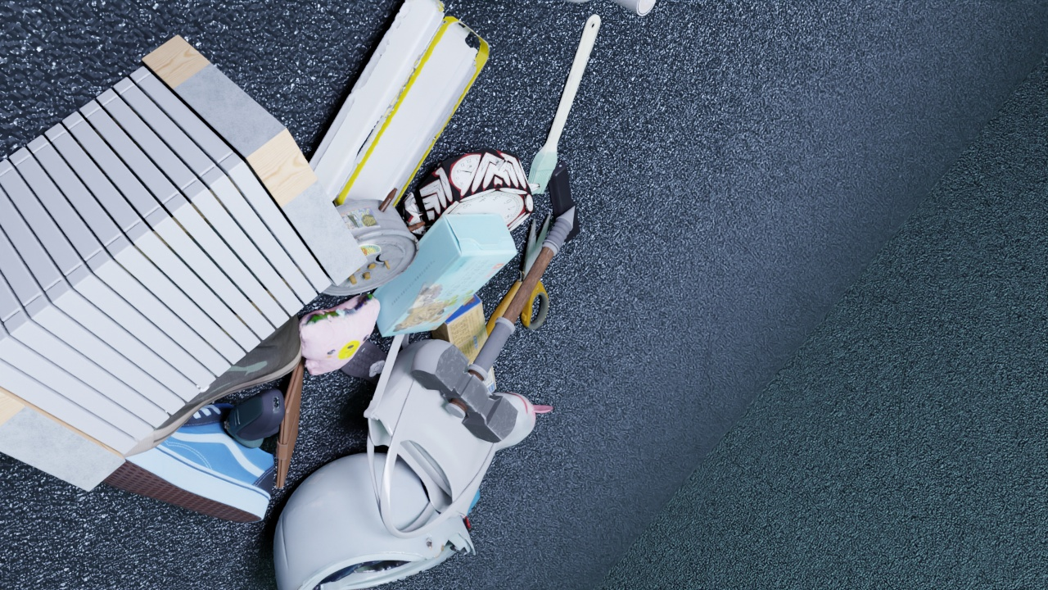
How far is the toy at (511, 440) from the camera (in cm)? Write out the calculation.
Endpoints: (423, 447), (545, 405)
Real span ~ 18.4 cm
Span in pixels = sqrt((545 - 423)**2 + (447 - 405)**2) = 129 px
Focal length ~ 750 px
Depth = focal length * real span / span in pixels = 750 * 18.4 / 129 = 107.0 cm
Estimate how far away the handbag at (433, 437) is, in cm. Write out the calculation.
Endpoints: (424, 340), (424, 532)
Real span ~ 22.0 cm
Span in pixels = 532 - 340 = 192 px
Depth = focal length * real span / span in pixels = 750 * 22.0 / 192 = 85.9 cm
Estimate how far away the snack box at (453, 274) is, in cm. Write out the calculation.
Endpoints: (379, 333), (500, 217)
Real span ~ 17.6 cm
Span in pixels = sqrt((500 - 379)**2 + (333 - 217)**2) = 168 px
Depth = focal length * real span / span in pixels = 750 * 17.6 / 168 = 78.6 cm
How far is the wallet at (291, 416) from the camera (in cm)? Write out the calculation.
Endpoints: (300, 361), (279, 489)
Real span ~ 13.8 cm
Span in pixels = sqrt((300 - 279)**2 + (489 - 361)**2) = 130 px
Depth = focal length * real span / span in pixels = 750 * 13.8 / 130 = 79.6 cm
